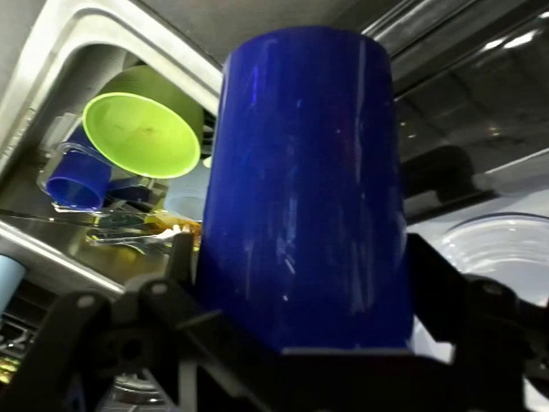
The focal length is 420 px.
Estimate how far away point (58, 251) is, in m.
0.702
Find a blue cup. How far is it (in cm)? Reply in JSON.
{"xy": [305, 142], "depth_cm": 13.3}
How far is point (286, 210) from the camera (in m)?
0.127
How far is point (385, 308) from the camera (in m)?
0.121
